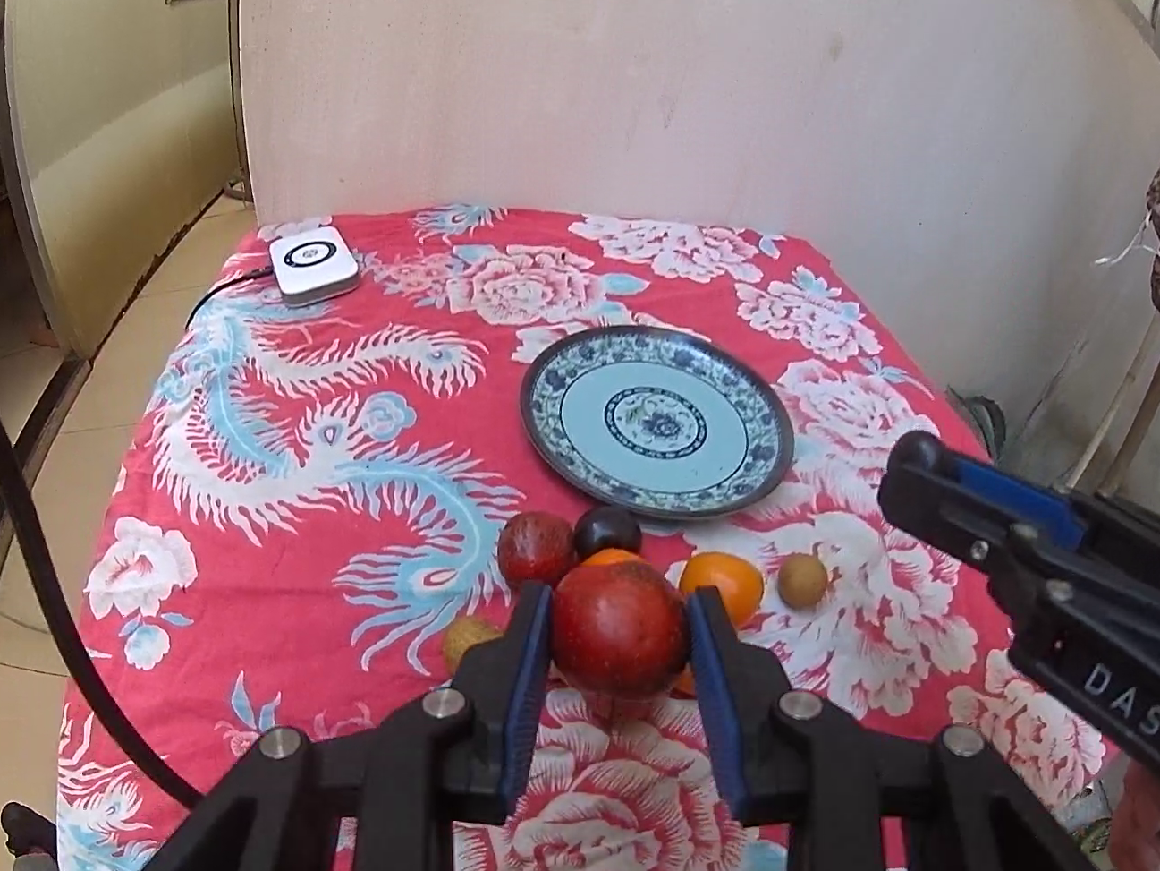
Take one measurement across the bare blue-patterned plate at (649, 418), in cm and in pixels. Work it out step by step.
Physical size ≈ 14.6 cm
Edges: (525, 379), (789, 465)
Size in the image = sqrt((789 - 525)^2 + (465 - 379)^2) = 278 px
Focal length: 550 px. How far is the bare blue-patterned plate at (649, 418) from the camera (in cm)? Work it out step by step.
Depth = focal length * physical size / size in the image = 550 * 14.6 / 278 = 28.9 cm
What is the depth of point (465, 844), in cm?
14.9
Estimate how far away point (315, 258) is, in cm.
33.9
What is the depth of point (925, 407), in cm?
36.7
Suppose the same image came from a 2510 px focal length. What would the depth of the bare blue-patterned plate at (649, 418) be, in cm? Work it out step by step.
Depth = focal length * physical size / size in the image = 2510 * 14.6 / 278 = 131.8 cm
